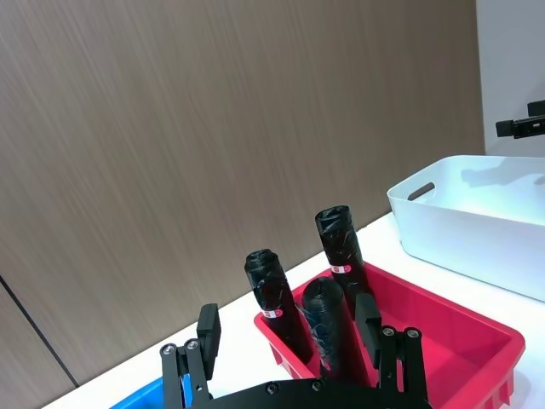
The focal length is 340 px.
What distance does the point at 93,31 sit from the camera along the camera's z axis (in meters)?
0.44

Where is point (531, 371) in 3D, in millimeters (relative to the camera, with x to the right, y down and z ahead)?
(271, 181, 350)

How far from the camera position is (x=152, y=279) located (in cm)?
54.0

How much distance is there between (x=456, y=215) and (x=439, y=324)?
15.2 centimetres

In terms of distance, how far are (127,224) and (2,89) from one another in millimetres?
230

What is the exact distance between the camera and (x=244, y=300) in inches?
24.21

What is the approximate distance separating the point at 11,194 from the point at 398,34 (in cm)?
71.4

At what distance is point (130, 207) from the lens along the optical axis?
50.6 cm

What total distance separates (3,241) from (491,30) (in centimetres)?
100.2

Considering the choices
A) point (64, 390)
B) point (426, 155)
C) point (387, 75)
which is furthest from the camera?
point (426, 155)

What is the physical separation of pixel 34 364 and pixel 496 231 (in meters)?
0.66

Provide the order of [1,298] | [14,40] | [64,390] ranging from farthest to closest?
[64,390]
[1,298]
[14,40]

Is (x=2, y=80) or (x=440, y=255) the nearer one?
(x=2, y=80)

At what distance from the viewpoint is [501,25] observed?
28.68 inches

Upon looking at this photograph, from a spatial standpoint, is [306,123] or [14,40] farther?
[306,123]

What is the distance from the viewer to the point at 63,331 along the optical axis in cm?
49.4

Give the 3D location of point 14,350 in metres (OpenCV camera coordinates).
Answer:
(-0.367, 0.212, 0.469)

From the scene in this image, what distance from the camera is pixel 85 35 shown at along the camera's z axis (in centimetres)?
44.1

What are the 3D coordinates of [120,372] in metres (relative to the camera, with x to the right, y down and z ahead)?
(-0.243, 0.274, 0.527)

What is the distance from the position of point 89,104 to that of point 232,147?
0.21 metres

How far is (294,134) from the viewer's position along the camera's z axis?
0.60 m

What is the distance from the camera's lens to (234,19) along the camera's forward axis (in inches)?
20.48

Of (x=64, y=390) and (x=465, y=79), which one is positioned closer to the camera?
(x=64, y=390)
